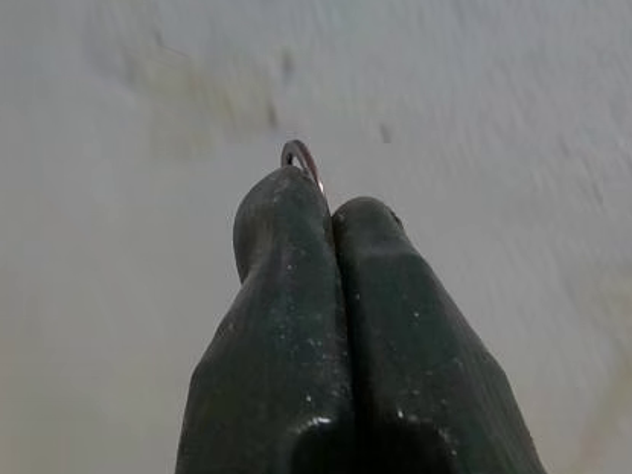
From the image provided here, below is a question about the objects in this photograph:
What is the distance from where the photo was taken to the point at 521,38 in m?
0.226

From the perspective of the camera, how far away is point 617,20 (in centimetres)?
21.2

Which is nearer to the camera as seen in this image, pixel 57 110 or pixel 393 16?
pixel 393 16

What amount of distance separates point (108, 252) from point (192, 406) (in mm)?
309

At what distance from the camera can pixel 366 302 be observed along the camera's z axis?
7.0cm

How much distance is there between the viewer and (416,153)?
0.845 feet

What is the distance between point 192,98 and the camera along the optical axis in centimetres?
29.2

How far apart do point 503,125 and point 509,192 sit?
27 mm

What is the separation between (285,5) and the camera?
0.843ft

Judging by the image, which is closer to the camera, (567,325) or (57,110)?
(567,325)

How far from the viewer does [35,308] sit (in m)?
0.398

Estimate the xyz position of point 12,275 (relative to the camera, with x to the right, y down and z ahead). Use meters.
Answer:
(-0.198, 0.025, 0.396)

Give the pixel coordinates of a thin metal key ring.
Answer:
(302, 159)

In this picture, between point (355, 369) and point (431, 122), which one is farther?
point (431, 122)

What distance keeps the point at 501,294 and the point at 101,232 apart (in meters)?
0.219

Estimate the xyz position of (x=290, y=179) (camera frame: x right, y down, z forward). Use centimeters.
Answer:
(-0.4, -0.9, 9.7)

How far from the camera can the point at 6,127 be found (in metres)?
0.350

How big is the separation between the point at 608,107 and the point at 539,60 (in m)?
0.029
